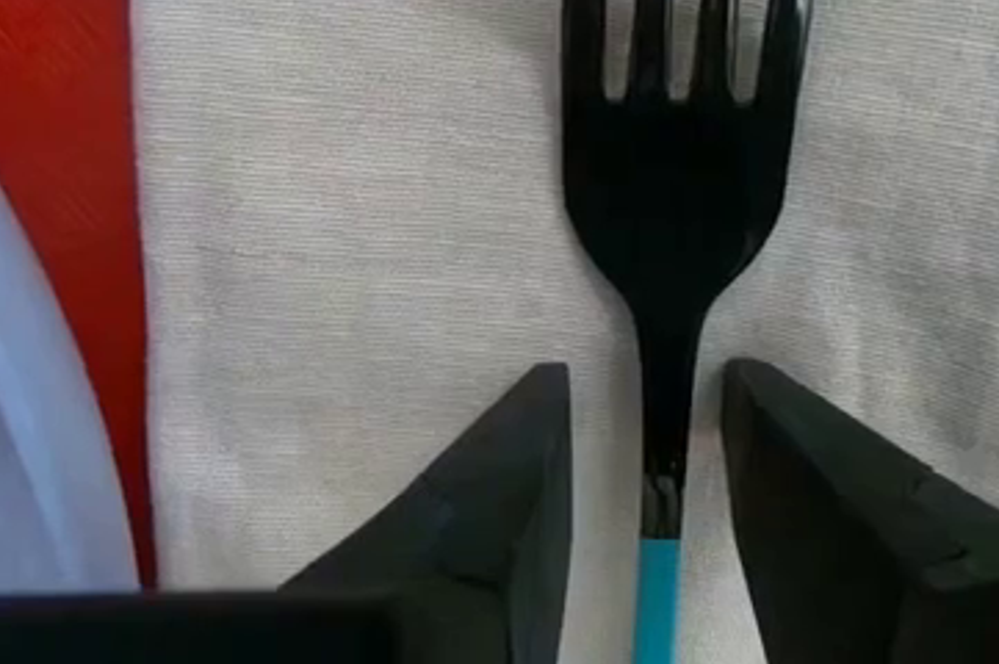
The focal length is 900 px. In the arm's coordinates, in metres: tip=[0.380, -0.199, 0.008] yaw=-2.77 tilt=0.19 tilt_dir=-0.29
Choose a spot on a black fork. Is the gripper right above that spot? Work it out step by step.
Black fork: at (679, 159)
Going straight down, the gripper lands at: (650, 390)
Gap right in the picture ≈ 0.003 m
Gap up in the picture ≈ 0.029 m
Picture right, in the arm's axes = (cos(yaw), sin(yaw)) = (cos(-2.77), sin(-2.77)) = (-0.932, -0.363)
Picture up, in the arm's axes = (-sin(yaw), cos(yaw)) = (0.363, -0.932)
Move = gap right × picture right + gap up × picture up = 0.003 × (-0.932, -0.363) + 0.029 × (0.363, -0.932) = (0.008, -0.028) m
Goal = tip + move = (0.380, -0.199) + (0.008, -0.028) = (0.388, -0.227) m
Length of the move = √(0.008² + (-0.028)²) = 0.029 m
Lined up (within 0.02 m)? 0.029 ≥ 0.02, so no
